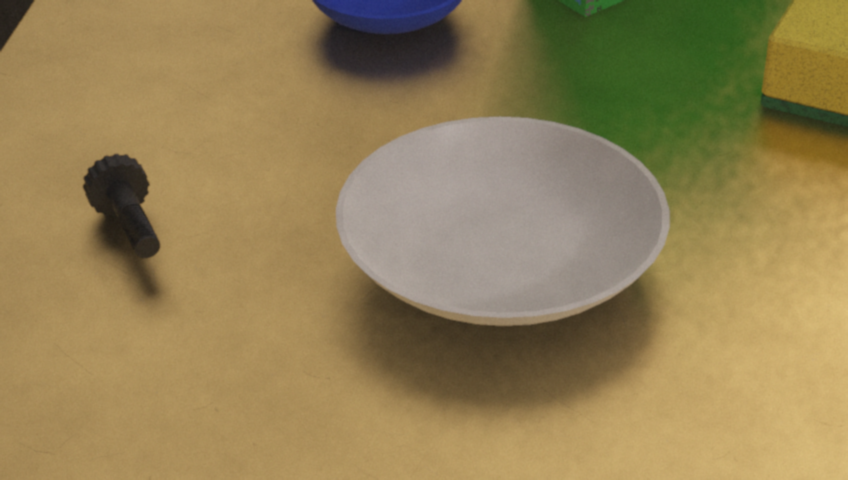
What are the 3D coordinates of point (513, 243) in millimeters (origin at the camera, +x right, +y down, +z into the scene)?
(40, 2, 738)

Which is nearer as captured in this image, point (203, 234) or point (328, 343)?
point (328, 343)

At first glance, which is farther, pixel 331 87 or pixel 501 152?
pixel 331 87

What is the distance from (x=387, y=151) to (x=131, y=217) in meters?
0.118

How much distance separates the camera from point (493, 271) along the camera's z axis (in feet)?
2.370

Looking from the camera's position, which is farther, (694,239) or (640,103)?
(640,103)

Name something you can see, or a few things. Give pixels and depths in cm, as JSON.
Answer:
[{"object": "bowl", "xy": [502, 219], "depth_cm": 75.2}]

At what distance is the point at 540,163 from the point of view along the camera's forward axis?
76.7 centimetres

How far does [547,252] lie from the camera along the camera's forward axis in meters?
0.732

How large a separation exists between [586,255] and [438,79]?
16.4 cm

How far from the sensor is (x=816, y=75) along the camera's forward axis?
2.637ft

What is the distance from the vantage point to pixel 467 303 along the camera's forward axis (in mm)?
706

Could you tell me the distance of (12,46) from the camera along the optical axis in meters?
0.884

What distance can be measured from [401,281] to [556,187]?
9.6 centimetres

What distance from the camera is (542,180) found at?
2.507 ft

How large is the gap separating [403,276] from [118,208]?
0.132 m

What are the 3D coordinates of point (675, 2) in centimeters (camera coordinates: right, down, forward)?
(13.7, -13.0, 91.1)

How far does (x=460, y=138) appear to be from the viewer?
76.9cm
